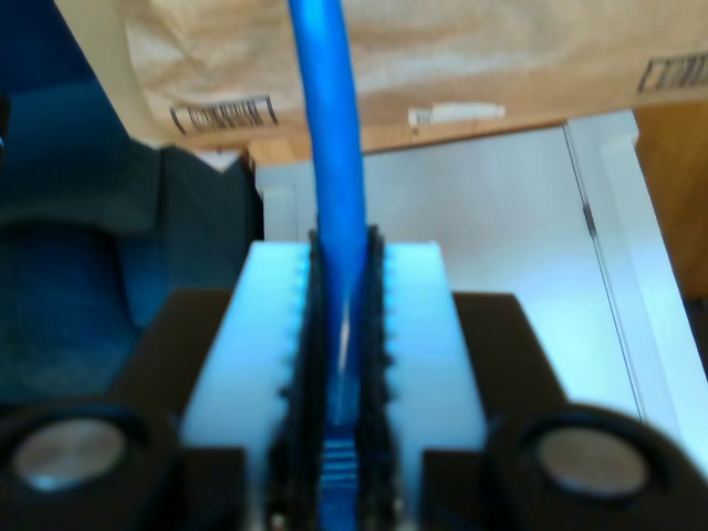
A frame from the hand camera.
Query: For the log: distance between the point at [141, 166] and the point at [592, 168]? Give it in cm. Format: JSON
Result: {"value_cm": 122.5}
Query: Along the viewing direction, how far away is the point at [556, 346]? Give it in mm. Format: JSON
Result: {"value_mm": 1643}
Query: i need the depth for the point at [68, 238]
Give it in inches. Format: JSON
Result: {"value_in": 39.8}
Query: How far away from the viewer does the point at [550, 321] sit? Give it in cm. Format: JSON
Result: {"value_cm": 167.1}
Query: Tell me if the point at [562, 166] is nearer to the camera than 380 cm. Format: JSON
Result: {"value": true}
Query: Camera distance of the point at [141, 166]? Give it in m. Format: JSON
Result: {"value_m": 1.091}
